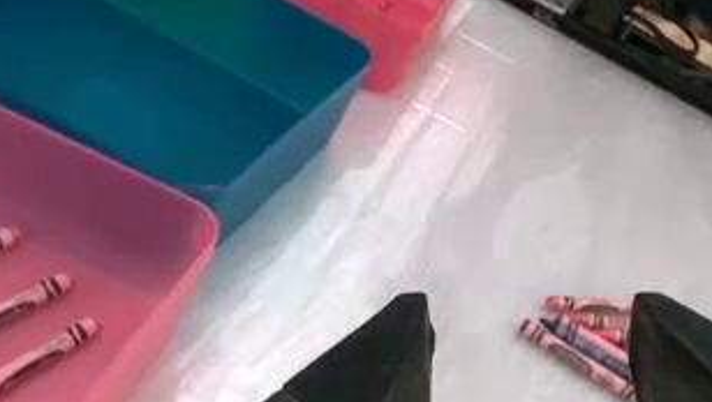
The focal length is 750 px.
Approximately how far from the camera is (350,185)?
1.581 ft

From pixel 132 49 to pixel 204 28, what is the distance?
4.8 cm

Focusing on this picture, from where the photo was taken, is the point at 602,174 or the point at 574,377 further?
the point at 602,174

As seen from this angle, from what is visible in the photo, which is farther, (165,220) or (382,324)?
(165,220)

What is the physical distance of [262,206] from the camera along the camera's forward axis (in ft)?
1.46

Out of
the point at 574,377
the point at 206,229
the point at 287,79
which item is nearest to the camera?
the point at 206,229

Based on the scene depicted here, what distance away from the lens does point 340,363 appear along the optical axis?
83mm

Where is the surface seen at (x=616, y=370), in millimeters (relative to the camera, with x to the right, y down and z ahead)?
(150, 98, 416)

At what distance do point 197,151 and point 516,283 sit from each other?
0.21 meters

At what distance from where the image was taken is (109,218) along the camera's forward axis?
360mm

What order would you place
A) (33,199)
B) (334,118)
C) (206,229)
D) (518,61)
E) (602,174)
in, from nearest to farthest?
(206,229), (33,199), (334,118), (602,174), (518,61)

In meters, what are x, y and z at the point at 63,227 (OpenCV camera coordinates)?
(-0.135, 0.012, 0.373)

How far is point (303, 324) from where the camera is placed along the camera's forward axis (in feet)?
1.29

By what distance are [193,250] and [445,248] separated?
6.87 inches

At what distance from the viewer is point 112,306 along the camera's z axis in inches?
14.30

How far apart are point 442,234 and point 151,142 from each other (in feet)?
0.60

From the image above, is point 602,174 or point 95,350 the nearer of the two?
point 95,350

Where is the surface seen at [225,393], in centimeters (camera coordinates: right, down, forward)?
(-5.8, 8.8, 35.1)

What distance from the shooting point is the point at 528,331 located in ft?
1.40

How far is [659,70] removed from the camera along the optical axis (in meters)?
0.72

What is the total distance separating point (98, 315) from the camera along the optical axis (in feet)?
1.18

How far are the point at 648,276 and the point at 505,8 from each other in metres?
0.35

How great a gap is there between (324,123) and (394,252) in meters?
0.09
